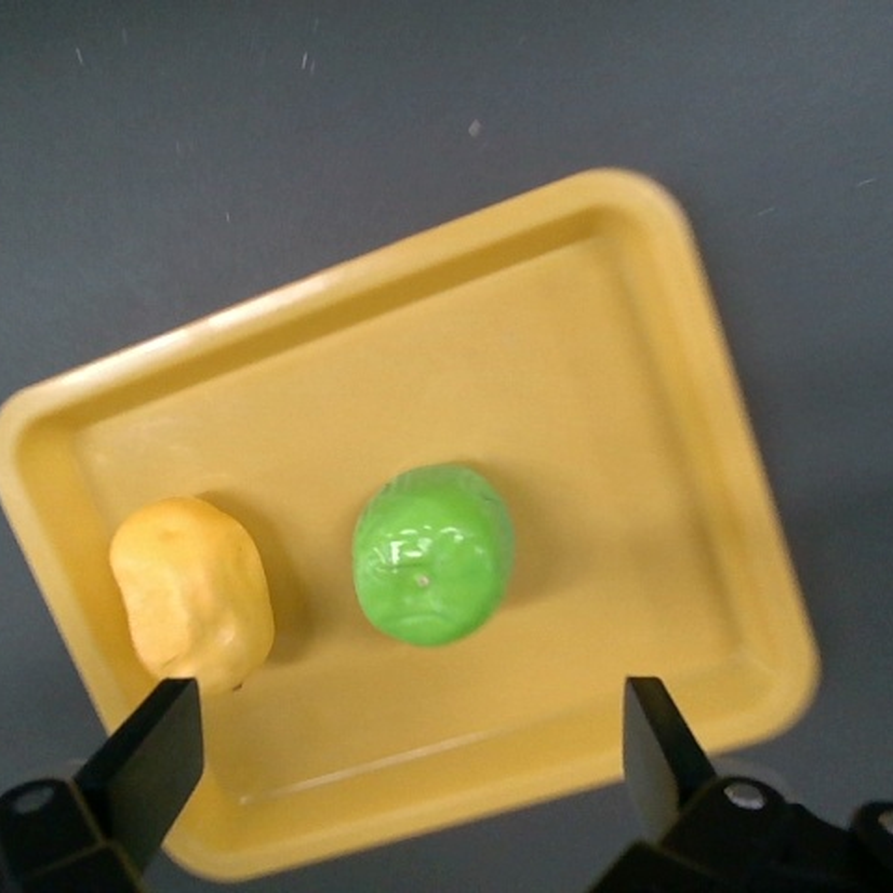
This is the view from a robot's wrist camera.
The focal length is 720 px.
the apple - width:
6 centimeters
